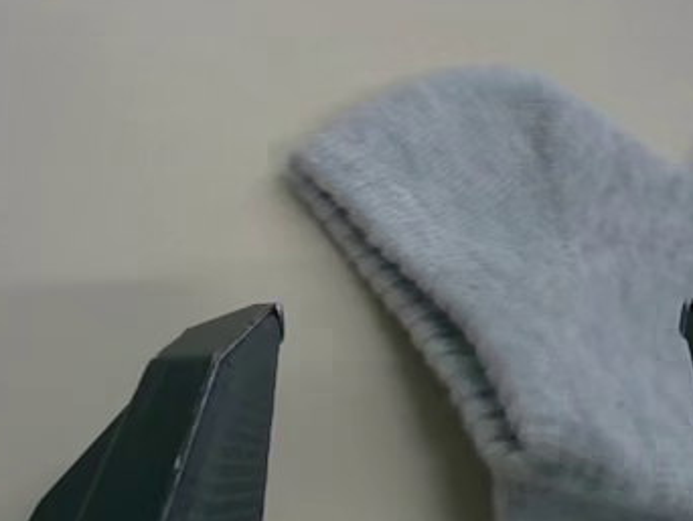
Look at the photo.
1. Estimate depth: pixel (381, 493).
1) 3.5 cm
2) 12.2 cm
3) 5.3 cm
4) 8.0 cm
2
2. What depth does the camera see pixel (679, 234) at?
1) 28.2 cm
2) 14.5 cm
2
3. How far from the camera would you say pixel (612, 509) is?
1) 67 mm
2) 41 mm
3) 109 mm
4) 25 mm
3
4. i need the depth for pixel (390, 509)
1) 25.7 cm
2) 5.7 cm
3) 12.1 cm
3
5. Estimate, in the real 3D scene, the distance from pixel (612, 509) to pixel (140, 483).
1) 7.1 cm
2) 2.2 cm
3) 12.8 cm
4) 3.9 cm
1
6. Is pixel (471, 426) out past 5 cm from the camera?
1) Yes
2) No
1
